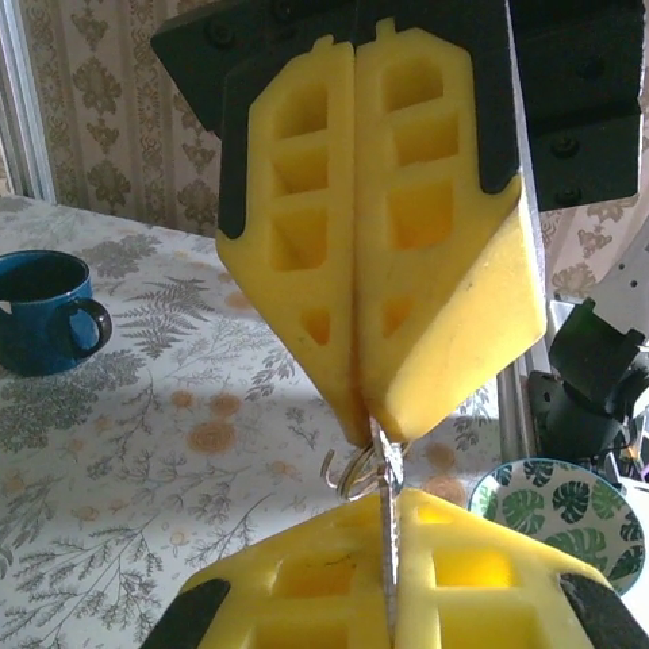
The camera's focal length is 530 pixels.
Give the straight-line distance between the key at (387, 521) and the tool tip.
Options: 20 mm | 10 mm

20 mm

